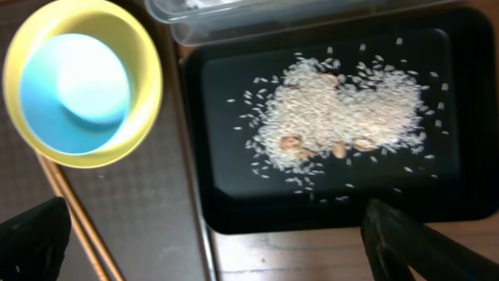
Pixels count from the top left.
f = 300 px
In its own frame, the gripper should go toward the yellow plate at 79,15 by 0.149 m to the left and 0.037 m up.
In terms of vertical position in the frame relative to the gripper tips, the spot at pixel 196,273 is further down.
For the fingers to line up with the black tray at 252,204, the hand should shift 0.043 m to the right.
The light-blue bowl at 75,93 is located 0.299 m from the end effector's fingertips.
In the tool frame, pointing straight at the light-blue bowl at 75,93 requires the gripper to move down.
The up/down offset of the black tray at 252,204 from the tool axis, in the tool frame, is 0.153 m down.
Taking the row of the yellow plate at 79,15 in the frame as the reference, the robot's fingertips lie below it.
